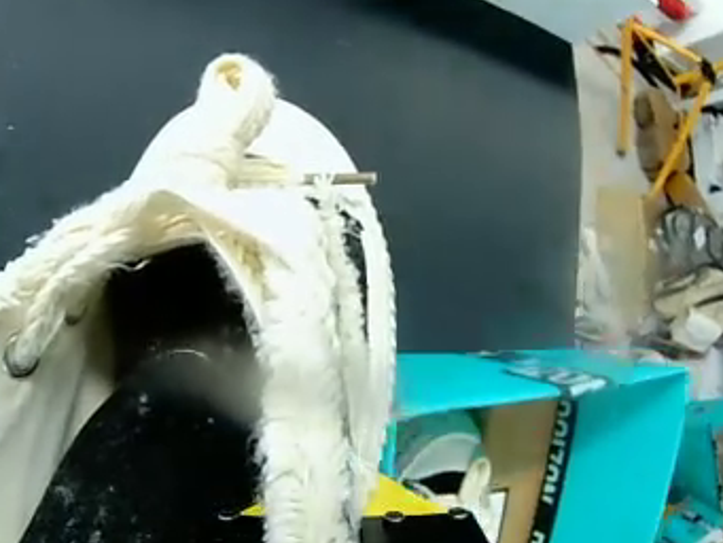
Pixel column 707, row 278 or pixel column 329, row 115, which one's closer? -> Pixel column 329, row 115.
Looking at this photo, is pixel column 47, row 304 farther from the camera than pixel column 611, row 79? -> No.
Which one's further back, pixel column 435, row 312 or pixel column 475, row 474? -> Pixel column 435, row 312.
At what distance from the camera does pixel column 649, row 418 appear? Give it in cm. -> 32.9 cm.
